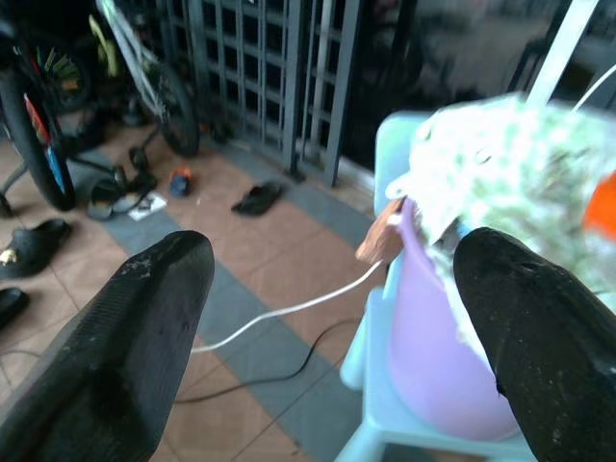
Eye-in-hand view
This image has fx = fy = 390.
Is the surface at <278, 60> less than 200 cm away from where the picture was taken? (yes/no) yes
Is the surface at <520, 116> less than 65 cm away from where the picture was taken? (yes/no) yes
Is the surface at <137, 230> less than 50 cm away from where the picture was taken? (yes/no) no
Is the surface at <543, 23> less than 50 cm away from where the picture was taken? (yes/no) no
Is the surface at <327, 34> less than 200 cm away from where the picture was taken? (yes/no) yes
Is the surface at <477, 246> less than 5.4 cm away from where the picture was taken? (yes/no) no
